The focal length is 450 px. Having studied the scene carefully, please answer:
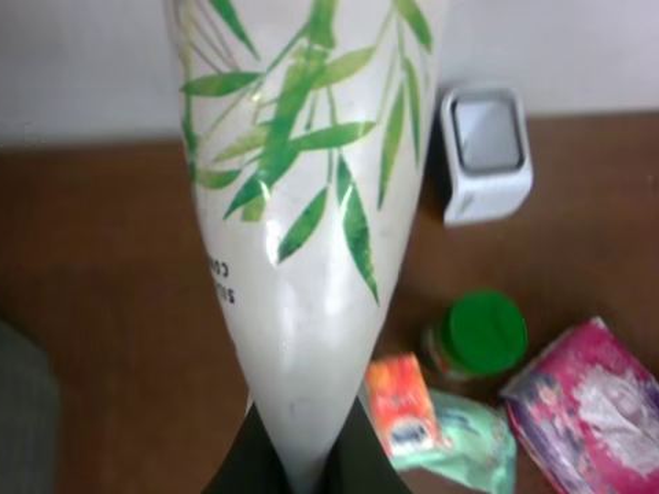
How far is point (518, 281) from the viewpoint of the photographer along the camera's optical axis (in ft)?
1.59

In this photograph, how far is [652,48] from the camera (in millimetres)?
496

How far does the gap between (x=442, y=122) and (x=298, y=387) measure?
436mm

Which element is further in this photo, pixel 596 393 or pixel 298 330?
pixel 596 393

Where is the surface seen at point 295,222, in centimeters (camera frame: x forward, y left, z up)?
(6.2, 0.5, 0.3)

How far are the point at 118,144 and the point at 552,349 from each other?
0.50m

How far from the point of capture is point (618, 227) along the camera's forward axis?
0.53 meters

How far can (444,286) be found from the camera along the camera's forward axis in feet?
1.55

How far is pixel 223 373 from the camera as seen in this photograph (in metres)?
0.41

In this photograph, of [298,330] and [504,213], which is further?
[504,213]

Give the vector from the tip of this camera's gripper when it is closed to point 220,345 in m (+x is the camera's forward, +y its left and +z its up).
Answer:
(0.327, 0.100, -0.060)

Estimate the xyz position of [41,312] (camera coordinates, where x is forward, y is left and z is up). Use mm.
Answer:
(412, 275, -62)

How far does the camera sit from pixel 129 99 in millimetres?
449

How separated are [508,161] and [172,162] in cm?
35.9

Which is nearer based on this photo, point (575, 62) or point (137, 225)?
point (137, 225)

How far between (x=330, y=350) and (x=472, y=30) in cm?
45.3

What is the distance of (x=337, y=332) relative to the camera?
6.5 cm

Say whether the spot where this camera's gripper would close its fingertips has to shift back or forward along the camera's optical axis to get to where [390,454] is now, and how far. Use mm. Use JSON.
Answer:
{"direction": "forward", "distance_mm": 259}

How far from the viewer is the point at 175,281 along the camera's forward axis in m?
0.44

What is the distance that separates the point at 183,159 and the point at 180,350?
213 mm

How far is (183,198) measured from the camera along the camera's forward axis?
47.7cm

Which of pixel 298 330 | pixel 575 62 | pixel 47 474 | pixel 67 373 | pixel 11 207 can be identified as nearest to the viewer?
pixel 298 330

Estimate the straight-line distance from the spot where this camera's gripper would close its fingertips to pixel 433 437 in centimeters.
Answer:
30.3

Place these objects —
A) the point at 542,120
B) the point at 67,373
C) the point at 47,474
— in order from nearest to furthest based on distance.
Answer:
the point at 47,474, the point at 67,373, the point at 542,120

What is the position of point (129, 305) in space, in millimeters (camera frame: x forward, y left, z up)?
(425, 195, -57)

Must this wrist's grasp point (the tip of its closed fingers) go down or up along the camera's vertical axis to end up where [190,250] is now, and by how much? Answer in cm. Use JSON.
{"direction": "up", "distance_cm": 3.0}

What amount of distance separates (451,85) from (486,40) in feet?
0.21
